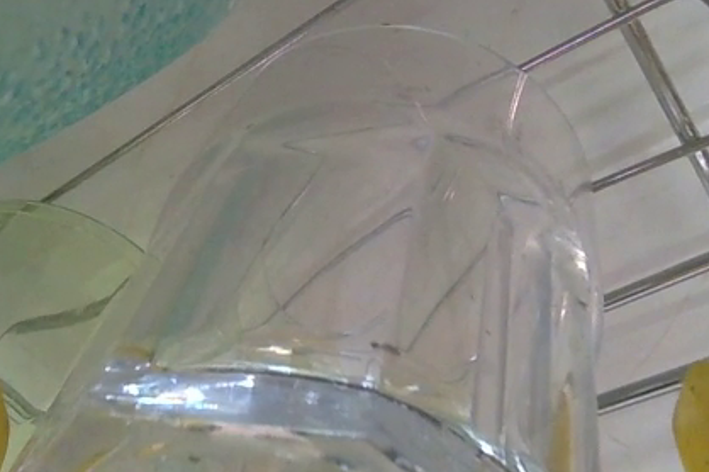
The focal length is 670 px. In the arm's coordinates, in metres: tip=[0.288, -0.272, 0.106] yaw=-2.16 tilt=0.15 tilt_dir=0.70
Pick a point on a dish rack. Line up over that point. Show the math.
Dish rack: pixel (628, 16)
Where the gripper would land: (383, 157)
Offset right in the picture ≈ 0.054 m
Offset up in the picture ≈ 0.038 m
Picture right, in the arm's axes = (cos(yaw), sin(yaw)) = (cos(-2.16), sin(-2.16)) = (-0.556, -0.831)
Picture up, in the arm's axes = (-sin(yaw), cos(yaw)) = (0.831, -0.556)
Move = offset right · picture right + offset up · picture up = 0.054 · (-0.556, -0.831) + 0.038 · (0.831, -0.556) = (0.002, -0.066) m
Target = tip + move = (0.288, -0.272) + (0.002, -0.066) = (0.290, -0.338) m
Distance to move = √(0.002² + (-0.066)²) = 0.066 m
Already lined up (within 0.02 m)? 0.066 ≥ 0.02, so no
